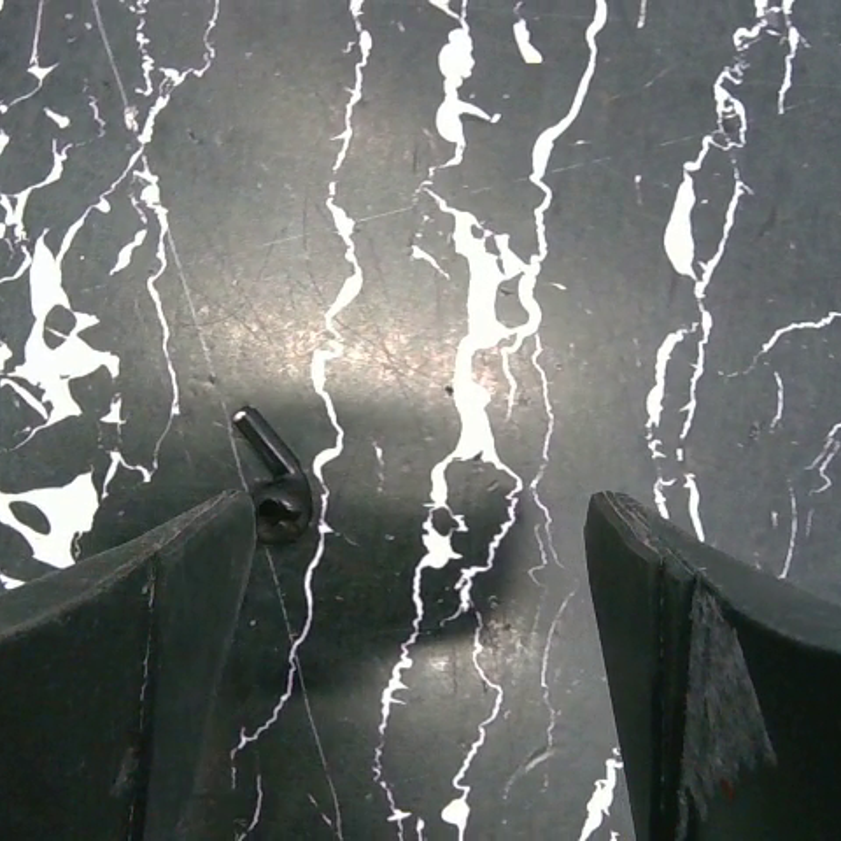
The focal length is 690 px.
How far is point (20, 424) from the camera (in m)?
0.152
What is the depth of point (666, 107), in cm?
18.8
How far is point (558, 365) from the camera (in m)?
0.182
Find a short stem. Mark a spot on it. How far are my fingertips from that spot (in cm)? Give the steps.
Where the fingertips would meet: pixel (419, 505), depth ~ 14.9 cm
Short stem: pixel (275, 482), depth ~ 16.5 cm
Forward = object depth - fingertip depth = 16.5 - 14.9 = 1.6 cm
Right of the fingertips ~ -3.5 cm
Down from the fingertips ~ -0.3 cm
Total distance = sqrt(forward**2 + right**2 + down**2) = sqrt(1.6**2 + (-3.5)**2 + (-0.3)**2) = 3.9 cm
